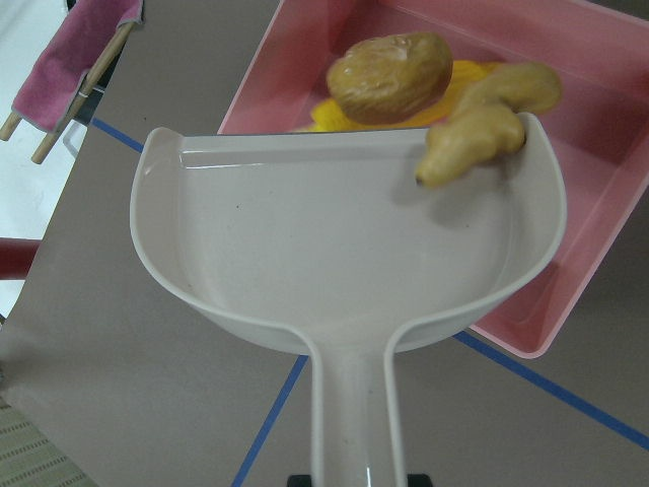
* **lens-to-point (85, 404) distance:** 59.2 cm
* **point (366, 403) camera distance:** 15.8 cm
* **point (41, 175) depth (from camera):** 76.0 cm
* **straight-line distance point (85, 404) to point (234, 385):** 21.8 cm
